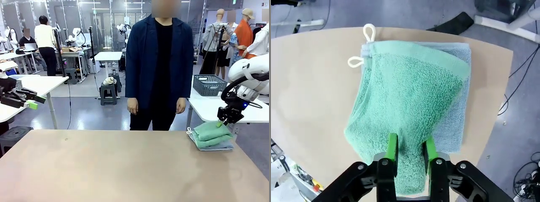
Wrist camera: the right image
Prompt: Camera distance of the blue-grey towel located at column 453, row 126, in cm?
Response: It's 21.7 cm away.

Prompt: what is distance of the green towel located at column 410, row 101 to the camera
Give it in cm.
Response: Looks like 16.2 cm.

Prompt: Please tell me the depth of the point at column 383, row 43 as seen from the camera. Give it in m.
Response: About 0.196 m.

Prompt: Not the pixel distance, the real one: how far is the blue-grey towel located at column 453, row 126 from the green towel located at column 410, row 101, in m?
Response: Around 0.093 m, point to point.

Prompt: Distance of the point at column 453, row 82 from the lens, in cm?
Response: Approximately 15.0 cm.

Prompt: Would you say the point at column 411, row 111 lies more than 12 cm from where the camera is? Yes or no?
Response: yes

